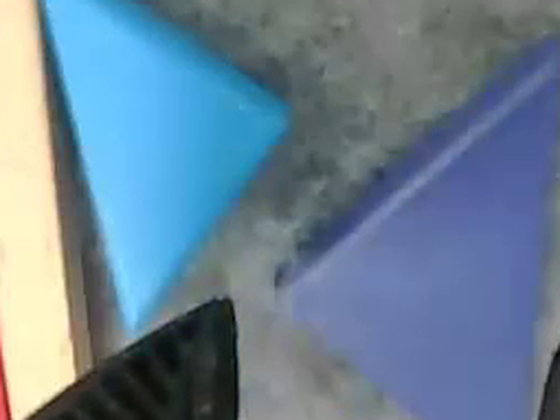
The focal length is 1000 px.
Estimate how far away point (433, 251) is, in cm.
12.7
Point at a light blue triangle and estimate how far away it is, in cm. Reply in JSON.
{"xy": [176, 130], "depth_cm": 11.9}
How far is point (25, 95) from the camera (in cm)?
11.9
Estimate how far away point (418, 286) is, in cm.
12.9
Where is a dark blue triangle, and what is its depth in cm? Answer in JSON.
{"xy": [420, 284], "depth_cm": 12.9}
